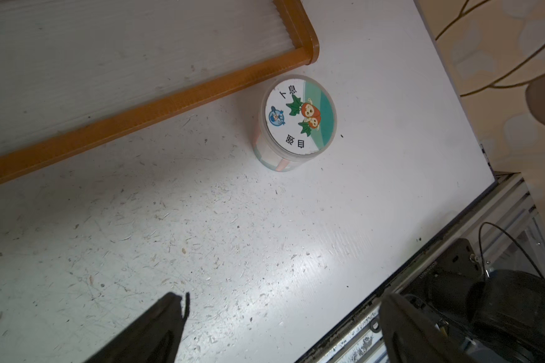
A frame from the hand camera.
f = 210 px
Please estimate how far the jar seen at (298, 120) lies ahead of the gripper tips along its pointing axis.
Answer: about 15.4 centimetres
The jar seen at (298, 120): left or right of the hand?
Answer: right
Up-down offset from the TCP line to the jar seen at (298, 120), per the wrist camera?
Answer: up 4.8 centimetres
